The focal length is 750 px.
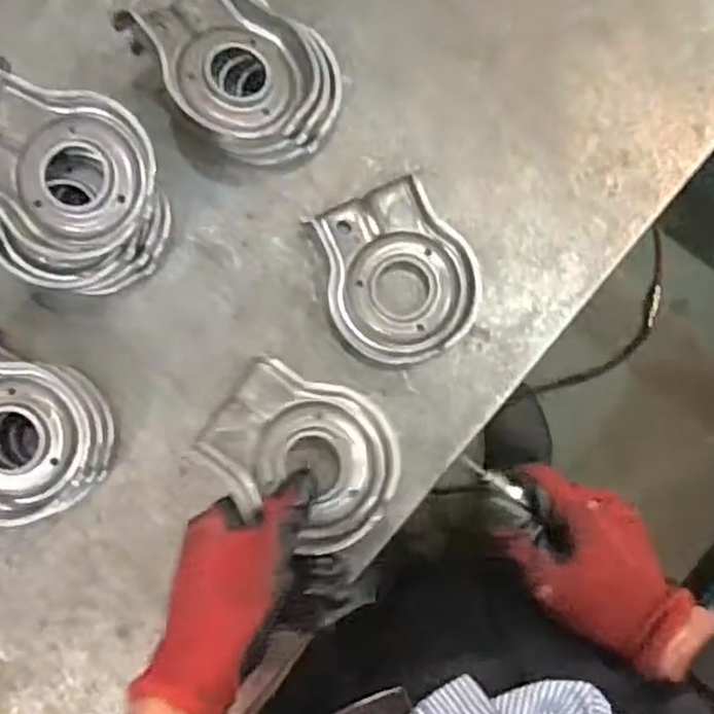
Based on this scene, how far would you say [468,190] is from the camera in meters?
0.545

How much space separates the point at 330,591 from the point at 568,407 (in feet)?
3.047

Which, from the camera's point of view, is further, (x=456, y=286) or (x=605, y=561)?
(x=456, y=286)

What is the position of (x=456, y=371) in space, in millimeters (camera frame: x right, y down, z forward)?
(70, 11, 534)

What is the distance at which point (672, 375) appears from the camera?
1290 millimetres

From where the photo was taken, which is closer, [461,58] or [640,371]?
[461,58]

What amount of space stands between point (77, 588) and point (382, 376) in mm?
265

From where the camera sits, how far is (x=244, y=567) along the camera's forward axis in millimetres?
412

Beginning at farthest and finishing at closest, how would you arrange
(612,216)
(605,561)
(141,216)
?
(612,216) → (141,216) → (605,561)

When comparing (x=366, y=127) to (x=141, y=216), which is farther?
(x=366, y=127)

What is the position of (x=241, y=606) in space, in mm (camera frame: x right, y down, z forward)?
(-62, 133, 400)

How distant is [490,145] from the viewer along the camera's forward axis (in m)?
0.546

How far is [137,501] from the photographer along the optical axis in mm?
535

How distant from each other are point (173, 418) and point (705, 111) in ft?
1.444

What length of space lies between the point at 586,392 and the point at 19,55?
3.363 ft

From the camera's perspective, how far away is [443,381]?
1.749ft

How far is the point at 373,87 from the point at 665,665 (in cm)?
42.5

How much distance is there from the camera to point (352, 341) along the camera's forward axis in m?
0.533

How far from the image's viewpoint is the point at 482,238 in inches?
21.39

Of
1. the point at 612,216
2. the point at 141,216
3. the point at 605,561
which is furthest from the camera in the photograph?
the point at 612,216

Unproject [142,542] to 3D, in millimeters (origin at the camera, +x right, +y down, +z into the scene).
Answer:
(-152, 132, 534)

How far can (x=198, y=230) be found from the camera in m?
0.551

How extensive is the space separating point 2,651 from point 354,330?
338mm
